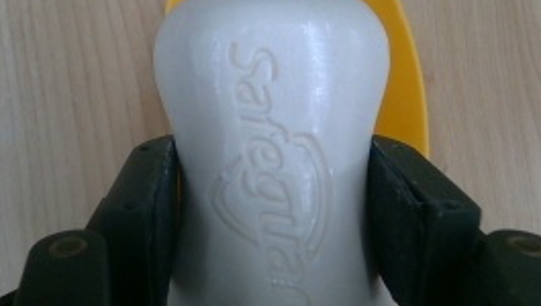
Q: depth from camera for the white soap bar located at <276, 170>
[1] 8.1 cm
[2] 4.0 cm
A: [1]
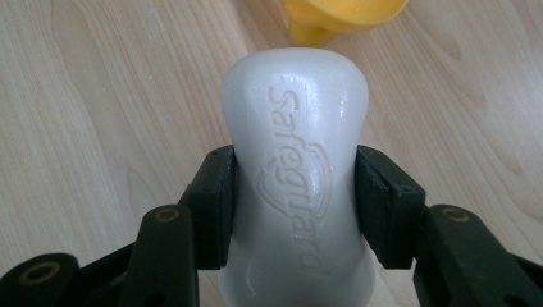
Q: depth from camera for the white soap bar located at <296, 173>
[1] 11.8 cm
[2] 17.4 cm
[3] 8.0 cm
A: [3]
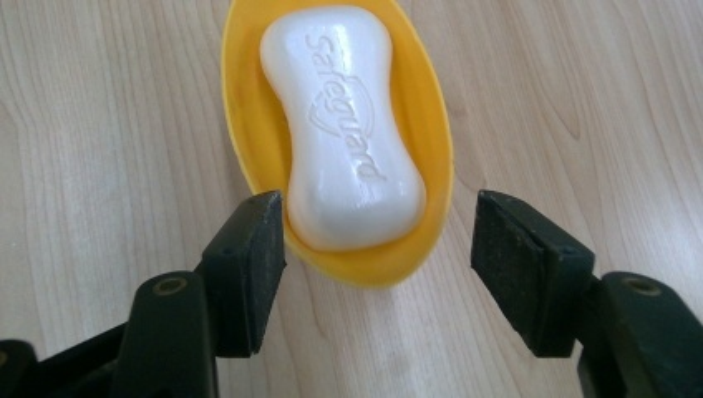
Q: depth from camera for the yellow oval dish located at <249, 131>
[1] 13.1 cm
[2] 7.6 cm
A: [1]
